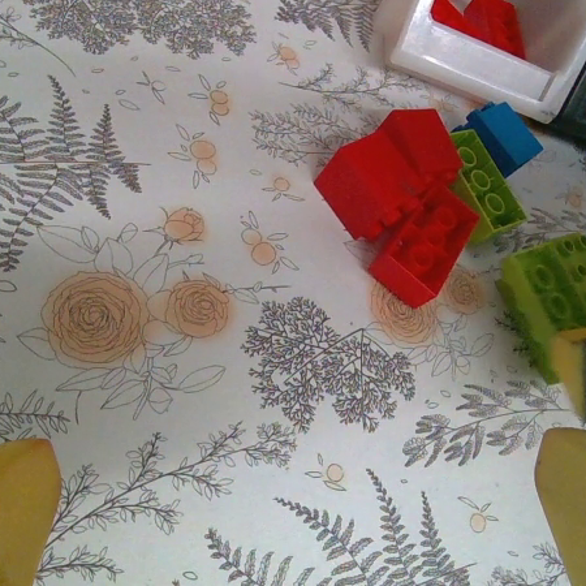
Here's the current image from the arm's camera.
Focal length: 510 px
If the red plastic lego brick at (x=417, y=259) were moved to the other side of the small blue brick at (x=512, y=146), which way would it travel in the picture, right or left?
right
Which of the small blue brick at (x=512, y=146) or the red plastic lego brick at (x=417, y=259) leaves more empty space between itself and the top of the image?
the red plastic lego brick
Suppose the image were accidentally flipped horizontally. Would the red plastic lego brick at (x=417, y=259) then show up to the left or right of the small blue brick at (x=512, y=146)?
right
